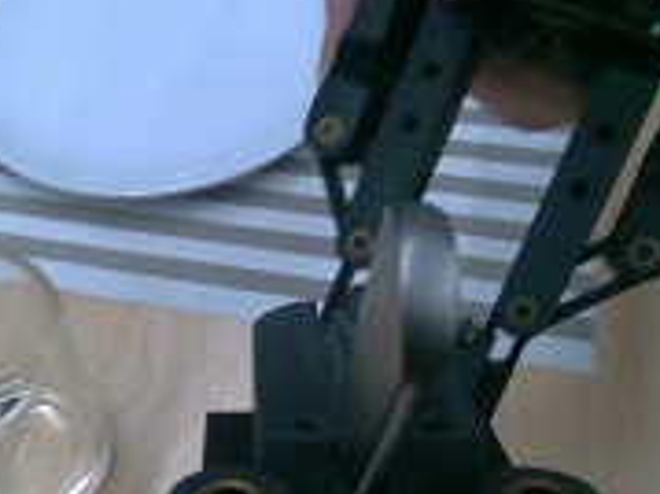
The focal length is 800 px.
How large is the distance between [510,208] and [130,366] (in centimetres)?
17.9

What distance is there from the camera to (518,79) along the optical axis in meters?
0.172

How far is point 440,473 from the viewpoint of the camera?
0.257 feet

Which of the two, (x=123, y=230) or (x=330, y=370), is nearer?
(x=330, y=370)

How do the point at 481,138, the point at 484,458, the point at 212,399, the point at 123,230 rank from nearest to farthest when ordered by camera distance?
the point at 484,458
the point at 212,399
the point at 123,230
the point at 481,138

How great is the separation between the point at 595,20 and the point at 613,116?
1.7 centimetres

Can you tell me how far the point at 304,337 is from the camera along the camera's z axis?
103mm

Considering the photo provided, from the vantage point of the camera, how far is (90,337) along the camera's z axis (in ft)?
1.058

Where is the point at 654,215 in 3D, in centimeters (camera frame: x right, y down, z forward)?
(5.8, -0.5, 15.1)

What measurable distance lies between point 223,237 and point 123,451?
10.7cm

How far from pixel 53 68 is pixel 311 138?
30.0cm

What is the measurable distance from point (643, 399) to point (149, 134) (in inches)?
9.73

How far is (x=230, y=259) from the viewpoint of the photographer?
1.141 feet

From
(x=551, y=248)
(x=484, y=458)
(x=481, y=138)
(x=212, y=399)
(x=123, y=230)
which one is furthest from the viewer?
(x=481, y=138)

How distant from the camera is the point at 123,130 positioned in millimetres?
389

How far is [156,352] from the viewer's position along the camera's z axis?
319 millimetres

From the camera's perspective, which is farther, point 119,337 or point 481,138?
point 481,138

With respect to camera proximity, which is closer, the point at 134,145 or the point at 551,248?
the point at 551,248

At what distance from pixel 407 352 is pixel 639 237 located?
96 millimetres

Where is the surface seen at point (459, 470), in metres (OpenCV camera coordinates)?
(0.013, 0.022, 0.079)

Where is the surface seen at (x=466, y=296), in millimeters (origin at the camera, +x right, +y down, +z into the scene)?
(55, 21, 337)

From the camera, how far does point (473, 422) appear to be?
0.082 meters

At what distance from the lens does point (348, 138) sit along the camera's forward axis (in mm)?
160
